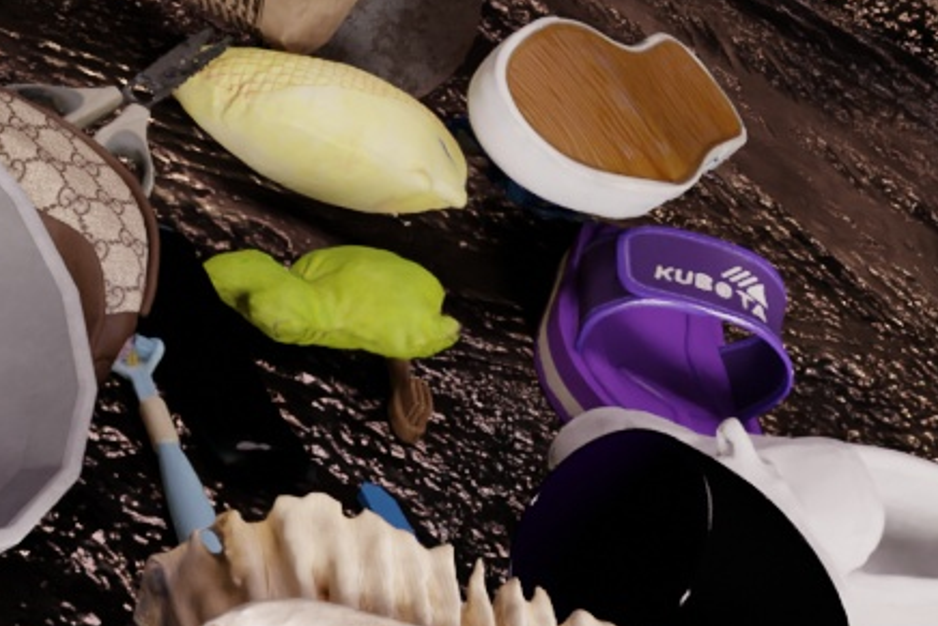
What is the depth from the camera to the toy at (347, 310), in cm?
78.4
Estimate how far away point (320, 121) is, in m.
0.919
